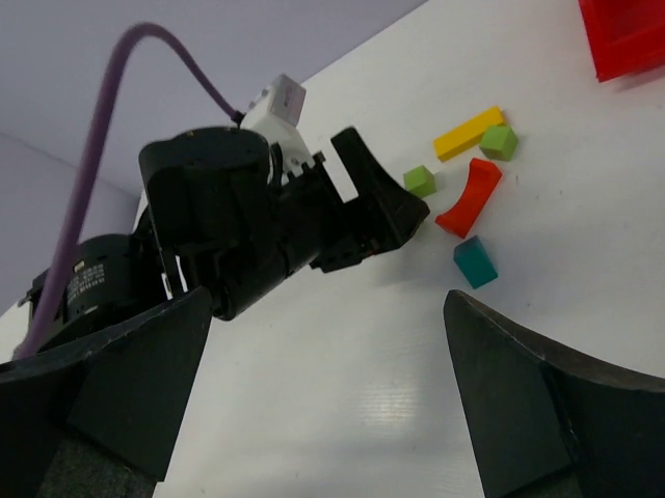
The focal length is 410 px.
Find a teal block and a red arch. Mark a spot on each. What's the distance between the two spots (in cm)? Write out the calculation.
Teal block: at (475, 261), depth ~ 36.8 cm
Red arch: at (470, 197), depth ~ 39.8 cm
Difference across the image ~ 6.2 cm
Depth difference = 39.8 - 36.8 = 3.0 cm
Straight-line distance = sqrt(difference across the image**2 + depth difference**2) = sqrt(6.2**2 + 3.0**2) = 6.9 cm
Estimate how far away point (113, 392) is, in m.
0.088
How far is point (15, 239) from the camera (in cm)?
80.0
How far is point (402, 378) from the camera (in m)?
0.391
